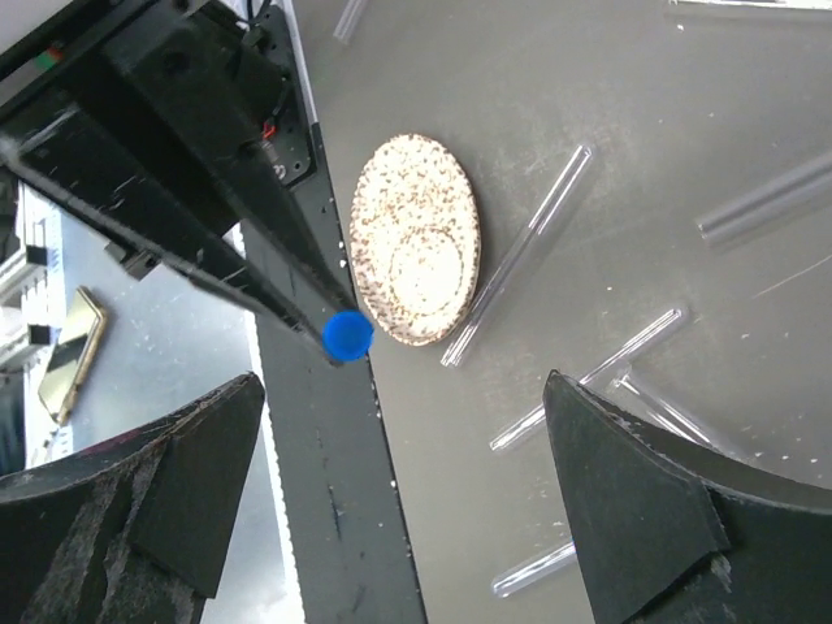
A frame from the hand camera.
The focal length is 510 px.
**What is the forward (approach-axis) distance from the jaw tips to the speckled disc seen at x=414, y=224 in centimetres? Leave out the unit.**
23

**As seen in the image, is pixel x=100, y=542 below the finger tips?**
yes

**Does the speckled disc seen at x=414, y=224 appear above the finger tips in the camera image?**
yes

